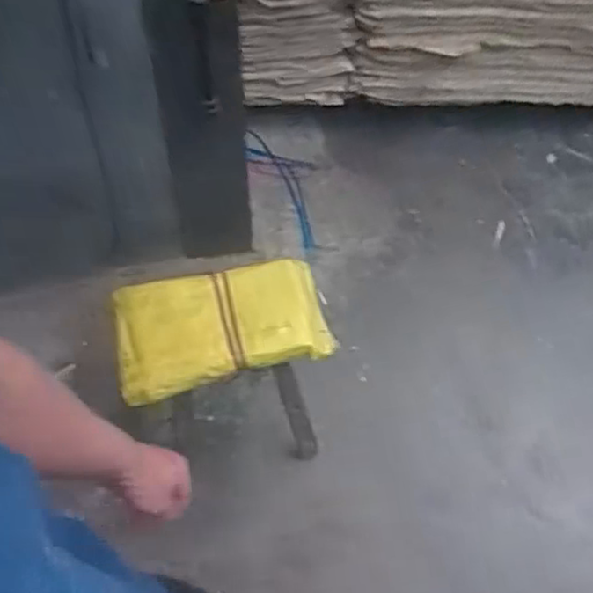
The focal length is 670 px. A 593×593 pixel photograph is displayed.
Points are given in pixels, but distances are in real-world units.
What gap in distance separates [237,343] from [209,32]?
0.570 metres

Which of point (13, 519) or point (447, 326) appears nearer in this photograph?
point (13, 519)

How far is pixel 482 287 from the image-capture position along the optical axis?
1883 millimetres

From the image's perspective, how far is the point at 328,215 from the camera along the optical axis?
197.7 cm

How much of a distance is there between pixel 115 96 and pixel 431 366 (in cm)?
95.2

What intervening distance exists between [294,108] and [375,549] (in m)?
1.326

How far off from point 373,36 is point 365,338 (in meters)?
0.867

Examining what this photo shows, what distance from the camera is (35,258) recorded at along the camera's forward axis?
5.221 ft

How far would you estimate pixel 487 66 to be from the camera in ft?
6.613

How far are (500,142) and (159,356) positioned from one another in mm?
1401

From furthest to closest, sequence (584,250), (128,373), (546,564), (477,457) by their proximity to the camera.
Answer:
1. (584,250)
2. (477,457)
3. (546,564)
4. (128,373)

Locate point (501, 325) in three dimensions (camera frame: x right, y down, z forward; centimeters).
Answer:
(55.0, 7.9, 180.2)

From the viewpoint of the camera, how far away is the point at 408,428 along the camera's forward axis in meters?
1.544

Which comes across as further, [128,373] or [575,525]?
[575,525]

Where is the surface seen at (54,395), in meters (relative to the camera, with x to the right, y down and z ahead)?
(-0.178, 0.073, 0.496)

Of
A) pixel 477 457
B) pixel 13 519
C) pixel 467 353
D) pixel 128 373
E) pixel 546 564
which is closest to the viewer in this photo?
pixel 13 519

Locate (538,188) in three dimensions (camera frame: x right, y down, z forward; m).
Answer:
(0.738, -0.329, 2.049)

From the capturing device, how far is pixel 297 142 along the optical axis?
215.1 centimetres

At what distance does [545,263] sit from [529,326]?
214mm

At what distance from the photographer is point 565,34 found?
1.948 meters

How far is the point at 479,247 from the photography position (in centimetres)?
197.3

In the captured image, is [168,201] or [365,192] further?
[365,192]

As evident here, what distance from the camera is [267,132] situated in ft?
6.953
